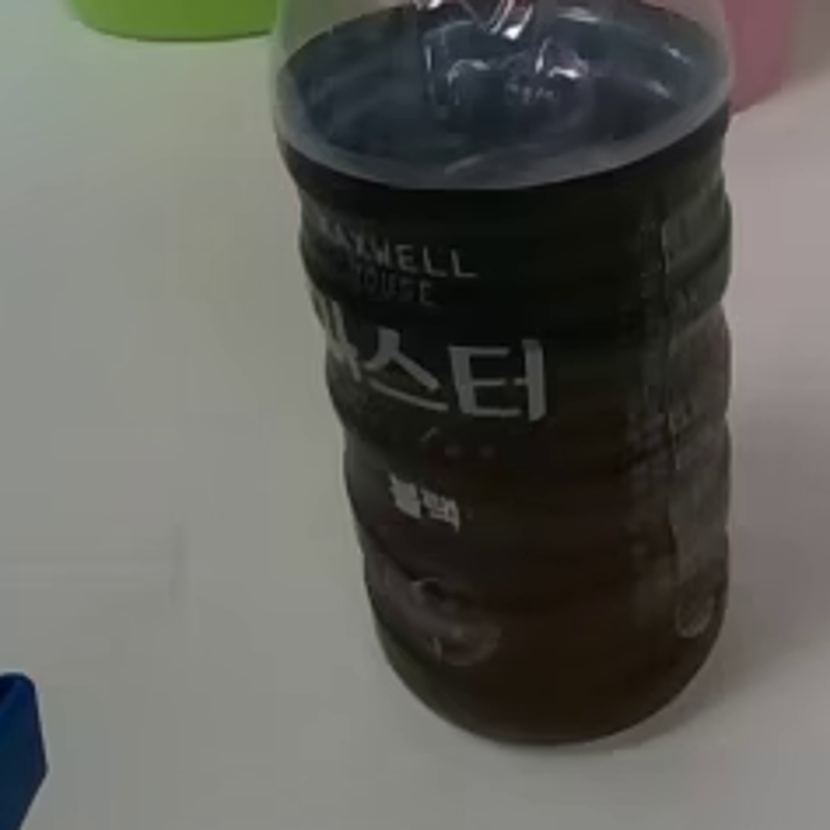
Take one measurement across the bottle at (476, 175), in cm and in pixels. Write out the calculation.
Physical size ≈ 6.1 cm
Edges: (292, 175), (723, 175)
Apparent size = 723 − 292 = 431 px
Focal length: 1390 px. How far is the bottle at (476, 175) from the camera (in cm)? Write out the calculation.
Depth = focal length × physical size ÷ apparent size = 1390 × 6.1 ÷ 431 = 19.7 cm
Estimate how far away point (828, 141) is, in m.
0.43
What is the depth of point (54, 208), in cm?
42.2
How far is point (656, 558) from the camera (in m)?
0.22
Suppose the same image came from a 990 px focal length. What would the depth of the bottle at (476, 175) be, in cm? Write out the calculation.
Depth = focal length × physical size ÷ apparent size = 990 × 6.1 ÷ 431 = 14.0 cm
